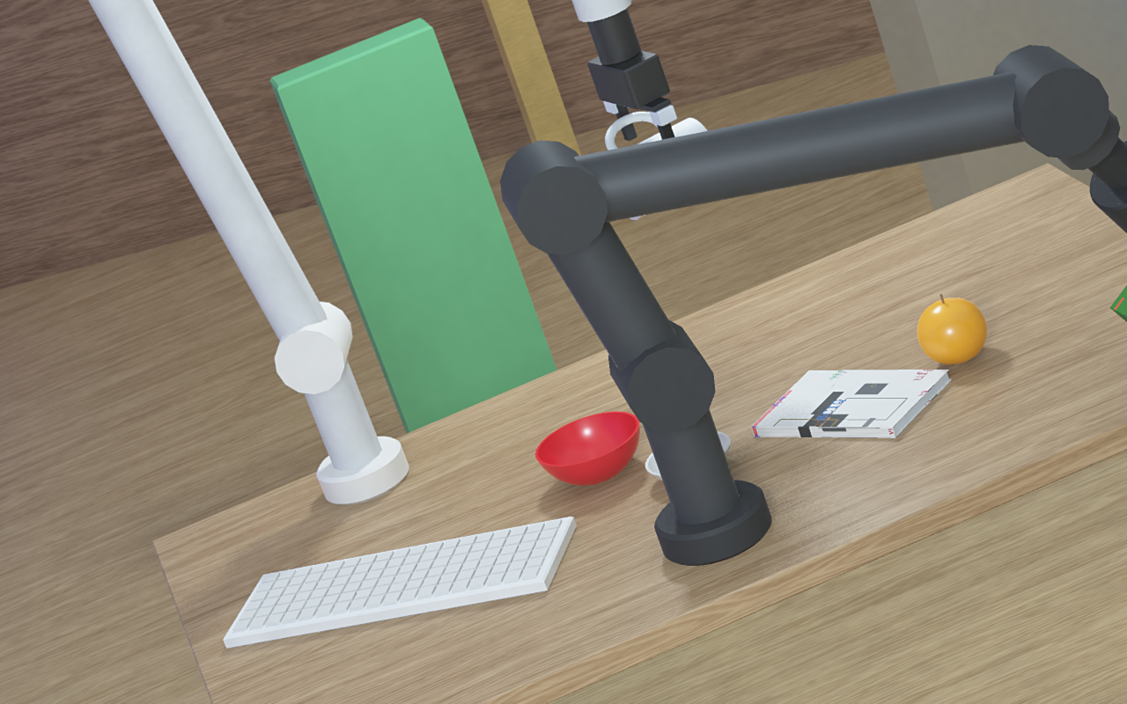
What's the z-distance of the bowl located at x=590, y=448 from the camera?
A) 10.5 feet
B) 22.6 feet
C) 2.2 feet
D) 4.8 feet
A)
Depth to the keyboard located at x=402, y=583, please.
A) 9.9 feet
B) 15.5 feet
A)
Depth reading at the book located at x=851, y=403?
A) 17.5 feet
B) 10.1 feet
C) 30.2 feet
B)
How much further away from here is the surface at x=949, y=693 than the surface at x=607, y=17?
A) 4.4 feet
B) 2.1 feet
B)
Give me the direct distance from the book located at x=851, y=403 to the surface at x=653, y=550.
A) 1.9 feet
B) 3.9 feet
C) 0.5 feet
D) 0.9 feet
D)
Is the surface at x=653, y=550 in excess of 20 feet from the lens?
A) Yes
B) No
B)
